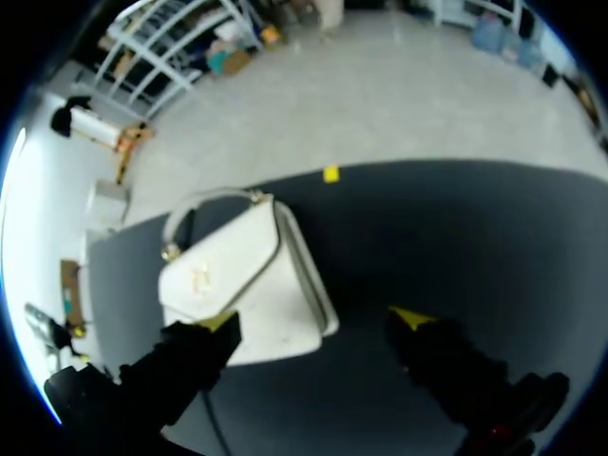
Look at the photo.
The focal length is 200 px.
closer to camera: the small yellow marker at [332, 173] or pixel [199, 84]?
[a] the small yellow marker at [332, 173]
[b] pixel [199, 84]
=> [a] the small yellow marker at [332, 173]
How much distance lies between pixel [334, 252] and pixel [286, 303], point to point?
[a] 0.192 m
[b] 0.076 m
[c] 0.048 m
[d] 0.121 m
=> [b] 0.076 m
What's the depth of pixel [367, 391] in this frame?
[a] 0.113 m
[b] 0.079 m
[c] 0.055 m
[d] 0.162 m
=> [d] 0.162 m
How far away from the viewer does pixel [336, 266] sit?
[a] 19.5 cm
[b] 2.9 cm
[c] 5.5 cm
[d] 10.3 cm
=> [a] 19.5 cm
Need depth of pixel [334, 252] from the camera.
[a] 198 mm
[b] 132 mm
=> [a] 198 mm
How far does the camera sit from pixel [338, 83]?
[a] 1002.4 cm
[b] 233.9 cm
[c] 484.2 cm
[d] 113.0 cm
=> [d] 113.0 cm
